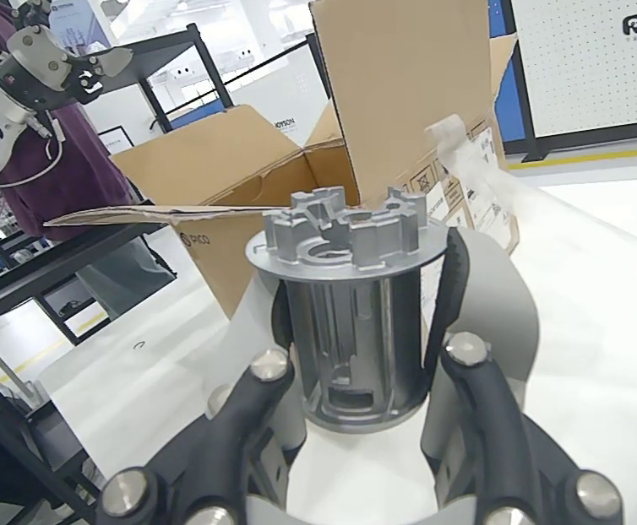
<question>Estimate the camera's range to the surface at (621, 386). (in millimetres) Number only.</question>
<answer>248</answer>
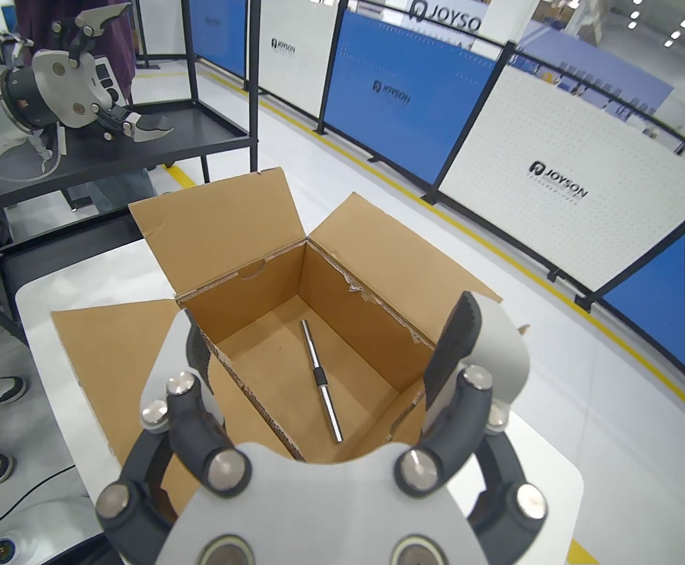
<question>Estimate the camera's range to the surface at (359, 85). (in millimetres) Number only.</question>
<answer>2205</answer>
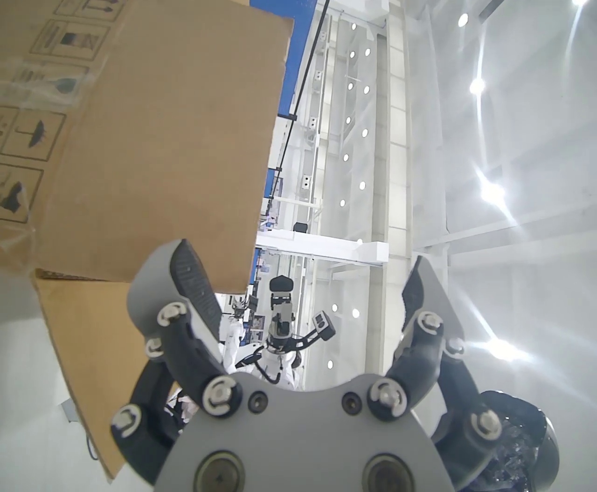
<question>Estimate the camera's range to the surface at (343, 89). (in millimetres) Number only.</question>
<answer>7021</answer>
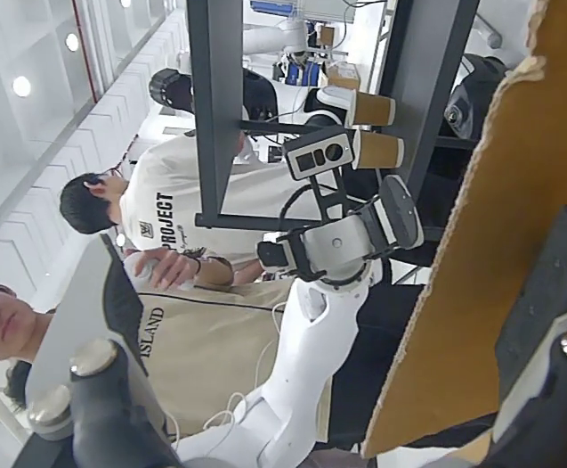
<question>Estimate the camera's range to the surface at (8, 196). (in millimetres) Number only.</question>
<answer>4672</answer>
